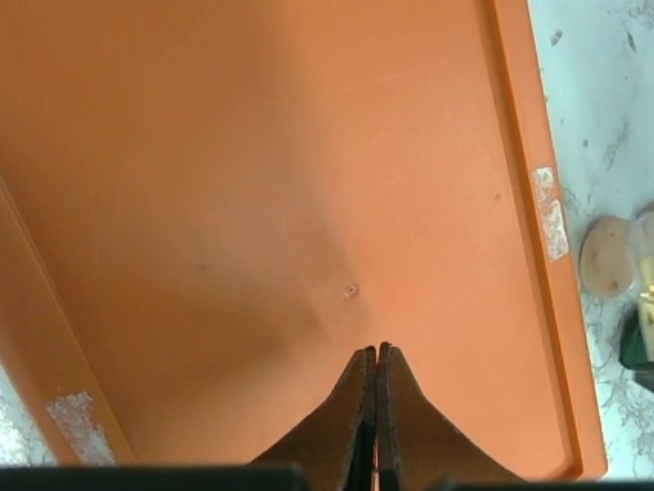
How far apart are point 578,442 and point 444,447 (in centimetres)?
15.5

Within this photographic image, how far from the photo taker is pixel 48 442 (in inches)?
5.27

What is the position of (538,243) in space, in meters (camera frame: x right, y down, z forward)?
(0.069, -0.001, 0.191)

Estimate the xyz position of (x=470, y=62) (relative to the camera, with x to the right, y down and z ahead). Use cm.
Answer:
(4.2, -5.3, 17.4)

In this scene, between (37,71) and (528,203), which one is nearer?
(37,71)

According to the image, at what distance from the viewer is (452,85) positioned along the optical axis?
172 mm

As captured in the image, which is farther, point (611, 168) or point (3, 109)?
point (611, 168)

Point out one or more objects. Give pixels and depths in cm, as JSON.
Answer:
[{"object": "orange box", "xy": [269, 141], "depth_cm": 15.2}]

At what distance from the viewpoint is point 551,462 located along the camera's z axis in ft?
0.690

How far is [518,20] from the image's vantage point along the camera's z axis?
17.5 centimetres

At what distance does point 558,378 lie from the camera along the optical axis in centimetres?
20.6

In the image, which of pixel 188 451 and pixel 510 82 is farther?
pixel 510 82

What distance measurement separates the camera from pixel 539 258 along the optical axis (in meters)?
0.193

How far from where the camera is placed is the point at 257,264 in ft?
0.506

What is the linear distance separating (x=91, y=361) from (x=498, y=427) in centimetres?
13.0

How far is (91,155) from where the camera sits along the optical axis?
134 mm

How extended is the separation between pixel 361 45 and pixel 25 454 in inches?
9.10

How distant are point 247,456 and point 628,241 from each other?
0.355 meters
